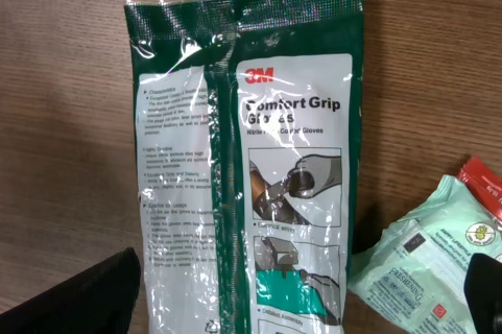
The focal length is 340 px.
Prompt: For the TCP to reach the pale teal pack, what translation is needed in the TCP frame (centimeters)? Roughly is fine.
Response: right: 5 cm, down: 6 cm, forward: 6 cm

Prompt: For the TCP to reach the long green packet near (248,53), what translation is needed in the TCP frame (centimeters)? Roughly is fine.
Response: left: 3 cm, up: 4 cm, forward: 11 cm

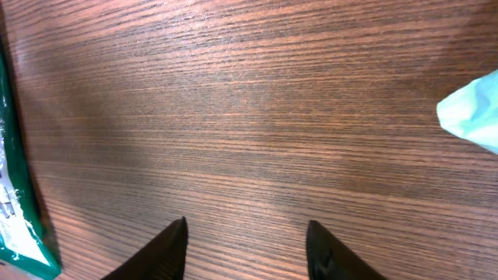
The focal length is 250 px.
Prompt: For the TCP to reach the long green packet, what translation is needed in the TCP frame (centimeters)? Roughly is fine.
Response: left: 22 cm, down: 13 cm, forward: 11 cm

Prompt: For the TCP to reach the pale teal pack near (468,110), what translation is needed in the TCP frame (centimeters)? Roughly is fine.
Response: right: 6 cm, up: 5 cm, back: 0 cm

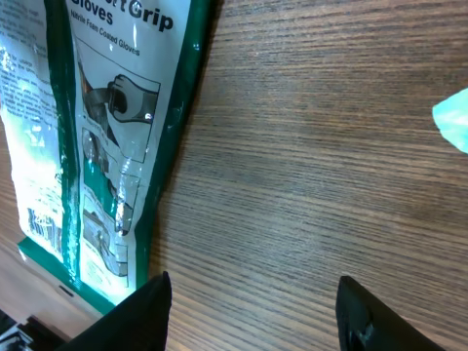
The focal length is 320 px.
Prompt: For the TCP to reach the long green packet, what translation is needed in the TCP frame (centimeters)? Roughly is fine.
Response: left: 7 cm, up: 6 cm, forward: 7 cm

